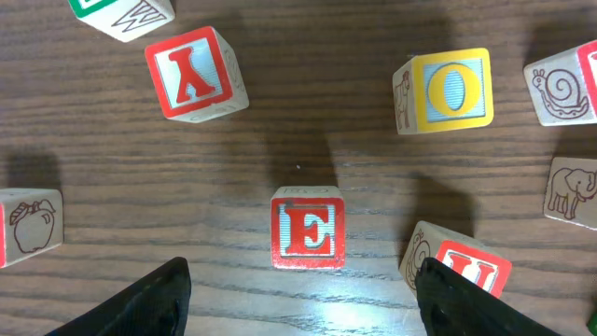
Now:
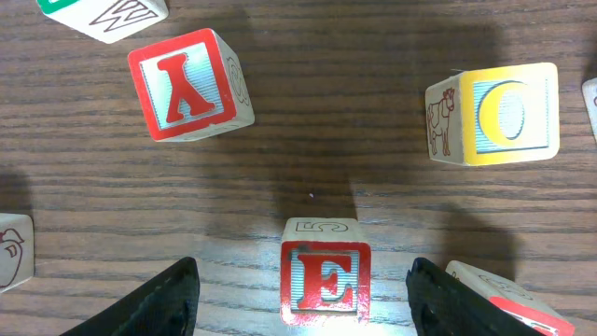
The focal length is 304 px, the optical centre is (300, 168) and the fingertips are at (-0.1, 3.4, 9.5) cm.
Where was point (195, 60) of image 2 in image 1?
[199, 52]
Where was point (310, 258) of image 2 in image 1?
[295, 211]
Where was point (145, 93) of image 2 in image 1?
[159, 80]
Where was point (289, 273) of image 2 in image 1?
[278, 225]
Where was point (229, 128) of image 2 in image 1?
[227, 110]
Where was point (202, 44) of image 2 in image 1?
[205, 39]
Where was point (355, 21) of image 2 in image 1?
[332, 19]
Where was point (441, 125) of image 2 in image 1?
[403, 103]
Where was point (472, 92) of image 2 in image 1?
[422, 73]
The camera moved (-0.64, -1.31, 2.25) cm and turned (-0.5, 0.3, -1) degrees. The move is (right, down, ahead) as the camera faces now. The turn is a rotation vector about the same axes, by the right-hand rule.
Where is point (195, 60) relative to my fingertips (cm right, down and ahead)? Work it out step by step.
In image 1: (199, 52)
Lens distortion: small
With the camera's turn undone = (199, 52) rotated by (0.5, -0.3, 1) degrees = (199, 47)
Parallax in y = 47 - 60 = -13 px
Pixels from centre = 47 - 168 = -121 px
Depth = (focal length · move down - pixels from centre · move ahead) / parallax = (304 · (-1.31) - (-121) · 2.25) / (-13) = (-398.24 - (-272.25)) / (-13) = -125.99 / (-13) = 9.7 cm
Right of the camera = (x - centre x) · depth / focal length = (195 - 300) · 9.7 / 304 = -3.4 cm
Down from the camera = (y - centre y) · depth / focal length = (60 - 168) · 9.7 / 304 = -3.4 cm
Offset = (right, down, depth) - fingertips = (-3.4, -3.4, 9.7) - (-0.1, 3.4, 9.5) = (-3.3, -6.8, 0.2) cm
Between the fingers? no
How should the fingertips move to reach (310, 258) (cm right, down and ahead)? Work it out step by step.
In image 1: (295, 211)
Lens distortion: small
With the camera's turn undone = (295, 211) rotated by (0.5, -0.3, 1) degrees = (293, 208)
Parallax in y = 208 - 258 = -50 px
Pixels from centre = 208 - 168 = 40 px
Depth = (focal length · move down - pixels from centre · move ahead) / parallax = (304 · (-1.31) - 40 · 2.25) / (-50) = (-398.24 - 90) / (-50) = -488.24 / (-50) = 9.8 cm
Right of the camera = (x - centre x) · depth / focal length = (310 - 300) · 9.8 / 304 = 0.3 cm
Down from the camera = (y - centre y) · depth / focal length = (258 - 168) · 9.8 / 304 = 2.9 cm
Offset = (right, down, depth) - fingertips = (0.3, 2.9, 9.8) - (-0.1, 3.4, 9.5) = (0.4, -0.5, 0.3) cm
Between the fingers? yes
